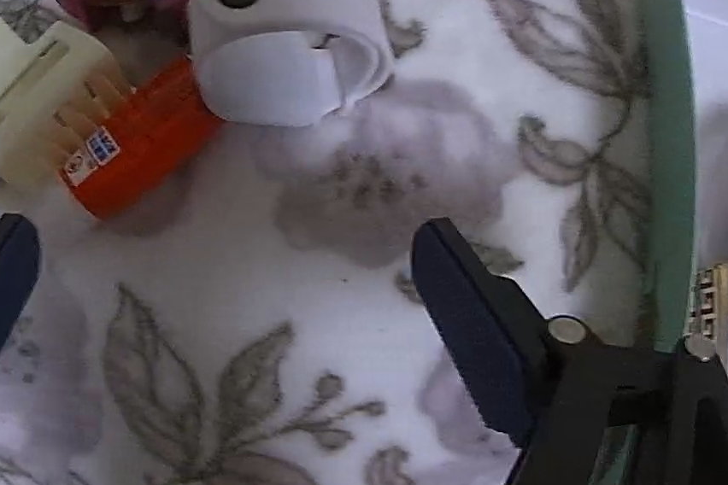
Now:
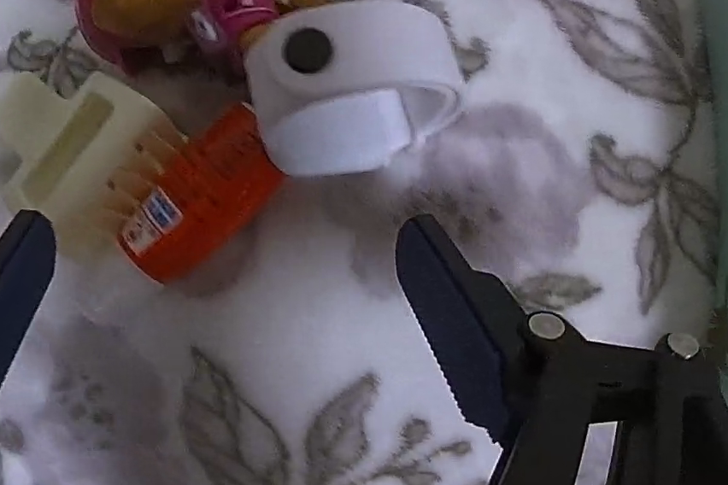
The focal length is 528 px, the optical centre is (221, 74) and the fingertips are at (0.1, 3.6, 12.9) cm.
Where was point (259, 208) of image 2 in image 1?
[193, 152]
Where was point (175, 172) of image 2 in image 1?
[119, 114]
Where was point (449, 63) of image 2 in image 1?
[374, 20]
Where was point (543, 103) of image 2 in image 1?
[475, 83]
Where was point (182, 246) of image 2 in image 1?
[118, 182]
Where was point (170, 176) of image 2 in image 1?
[114, 118]
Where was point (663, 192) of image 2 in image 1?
[593, 177]
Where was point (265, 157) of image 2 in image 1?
[200, 101]
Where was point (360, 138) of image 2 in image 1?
[288, 89]
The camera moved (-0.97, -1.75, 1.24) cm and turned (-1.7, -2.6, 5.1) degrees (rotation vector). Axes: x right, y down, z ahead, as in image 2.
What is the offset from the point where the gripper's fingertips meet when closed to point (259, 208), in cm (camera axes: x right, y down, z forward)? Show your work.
Same point in image 1: (193, 152)
Lens distortion: small
Corrected for the turn = (193, 152) rotated by (1.7, 2.6, -5.1) degrees = (223, 137)
Disparity in y = 137 - 208 = -71 px
Pixels from centre = 137 - 74 = 63 px
Depth = (focal length · move down - pixels from centre · move ahead) / disparity = (528 · (-1.75) - 63 · 1.24) / (-71) = (-924 - 78.12) / (-71) = -1002.12 / (-71) = 14.1 cm
Right of the camera = (x - centre x) · depth / focal length = (259 - 221) · 14.1 / 528 = 1.0 cm
Down from the camera = (y - centre y) · depth / focal length = (208 - 74) · 14.1 / 528 = 3.6 cm
From the fingertips = (right, down, depth) - fingertips = (1.0, 3.6, 14.1) - (0.1, 3.6, 12.9) = (0.9, 0.0, 1.2) cm
If I closed now, would that point be between the fingertips? maybe
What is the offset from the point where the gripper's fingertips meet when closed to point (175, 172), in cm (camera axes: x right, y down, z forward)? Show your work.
Same point in image 1: (119, 114)
Lens distortion: small
Corrected for the turn = (119, 114) rotated by (1.7, 2.6, -5.1) degrees = (147, 106)
Disparity in y = 106 - 172 = -66 px
Pixels from centre = 106 - 74 = 32 px
Depth = (focal length · move down - pixels from centre · move ahead) / disparity = (528 · (-1.75) - 32 · 1.24) / (-66) = (-924 - 39.68) / (-66) = -963.68 / (-66) = 14.6 cm
Right of the camera = (x - centre x) · depth / focal length = (175 - 221) · 14.6 / 528 = -1.3 cm
Down from the camera = (y - centre y) · depth / focal length = (172 - 74) · 14.6 / 528 = 2.7 cm
From the fingertips = (right, down, depth) - fingertips = (-1.3, 2.7, 14.6) - (0.1, 3.6, 12.9) = (-1.4, -0.9, 1.7) cm
If I closed now, would that point be between the fingertips? no
